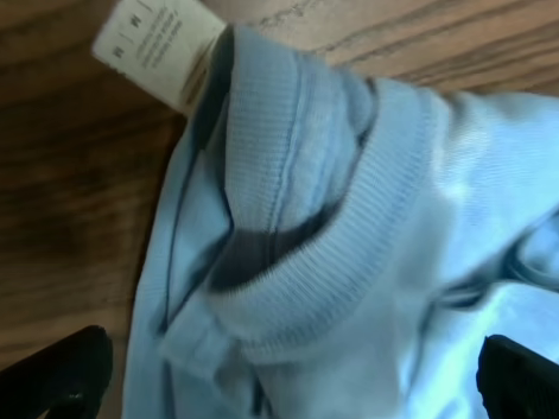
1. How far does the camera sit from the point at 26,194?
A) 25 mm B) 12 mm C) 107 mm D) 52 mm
C)
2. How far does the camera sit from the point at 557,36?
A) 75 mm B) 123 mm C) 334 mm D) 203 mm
B)
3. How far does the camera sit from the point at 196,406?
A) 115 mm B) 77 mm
A)
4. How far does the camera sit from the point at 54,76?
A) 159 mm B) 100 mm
B)
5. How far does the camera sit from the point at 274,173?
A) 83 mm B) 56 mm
A)
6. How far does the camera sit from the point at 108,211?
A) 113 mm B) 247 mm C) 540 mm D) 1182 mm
A)
